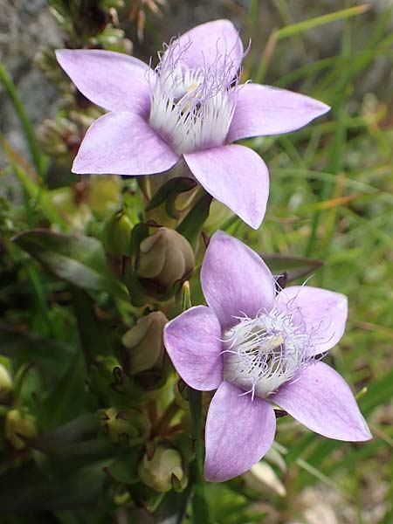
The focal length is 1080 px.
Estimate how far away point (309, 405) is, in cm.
9.3
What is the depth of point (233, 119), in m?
0.103
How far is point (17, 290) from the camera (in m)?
0.136
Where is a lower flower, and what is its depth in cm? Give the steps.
Location: (260, 359)
Edge pixels: (220, 231), (271, 444)
Size in the image = sqrt((271 - 220)^2 + (444 - 231)^2) = 219 px
Physical size: about 1.9 cm
Depth = focal length * physical size / size in the image = 1080 * 1.9 / 219 = 9.4 cm
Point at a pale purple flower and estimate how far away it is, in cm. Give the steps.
Location: (184, 114)
Edge pixels: (61, 65), (307, 122)
Size in the image = sqrt((307 - 61)^2 + (122 - 65)^2) = 253 px
Physical size: about 2.3 cm
Depth = focal length * physical size / size in the image = 1080 * 2.3 / 253 = 9.8 cm
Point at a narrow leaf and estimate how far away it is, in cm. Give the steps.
Location: (72, 259)
Edge pixels: (22, 232), (127, 295)
Size in the image = sqrt((127 - 22)^2 + (295 - 232)^2) = 122 px
Physical size: about 1.2 cm
Depth = focal length * physical size / size in the image = 1080 * 1.2 / 122 = 10.6 cm
